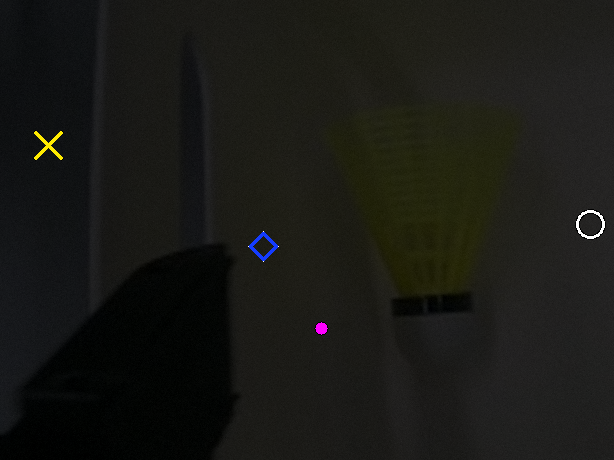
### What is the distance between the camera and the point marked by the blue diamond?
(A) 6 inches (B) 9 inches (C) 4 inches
(B)

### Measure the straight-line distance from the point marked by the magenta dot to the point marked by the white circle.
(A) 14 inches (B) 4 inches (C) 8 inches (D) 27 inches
(B)

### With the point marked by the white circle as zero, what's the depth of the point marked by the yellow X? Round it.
2 inches.

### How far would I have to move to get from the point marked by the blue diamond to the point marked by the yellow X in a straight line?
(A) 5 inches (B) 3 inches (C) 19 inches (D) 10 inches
(A)

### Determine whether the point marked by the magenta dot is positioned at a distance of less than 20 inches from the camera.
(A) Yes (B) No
(A)

